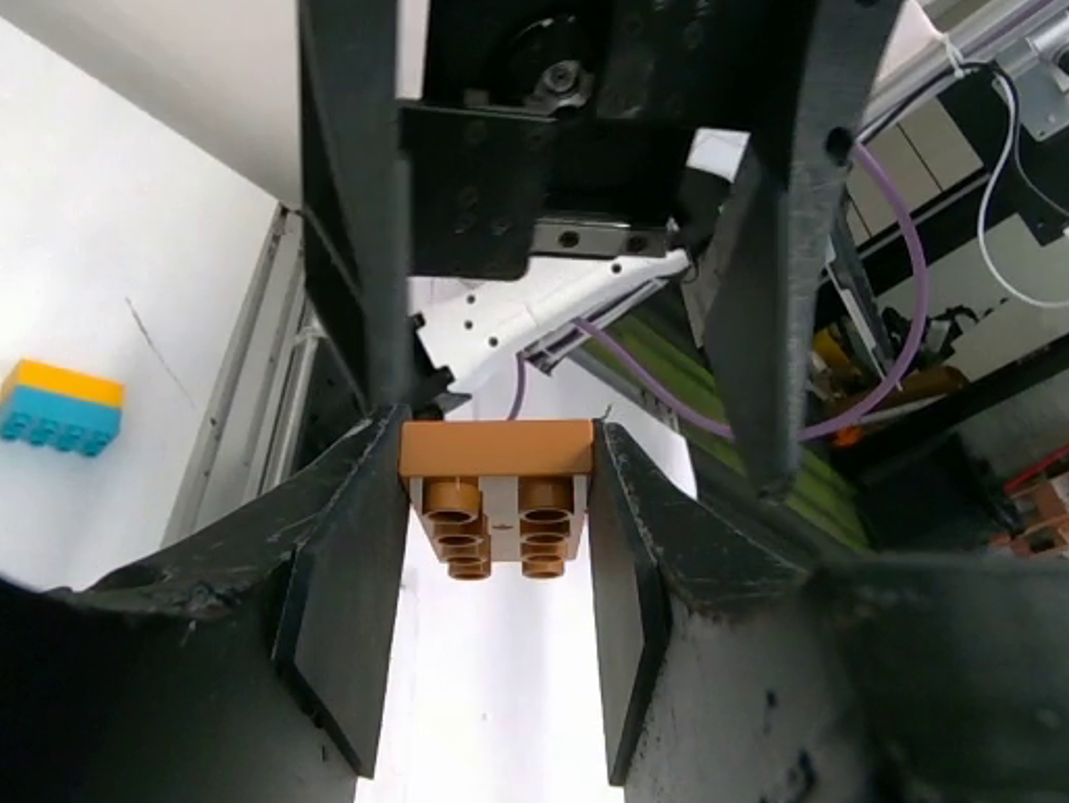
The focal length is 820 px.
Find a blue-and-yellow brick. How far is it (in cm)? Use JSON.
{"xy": [53, 406], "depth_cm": 49.5}
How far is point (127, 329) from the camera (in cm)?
60.3
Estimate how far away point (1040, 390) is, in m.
3.901
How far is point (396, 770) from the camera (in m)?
0.568
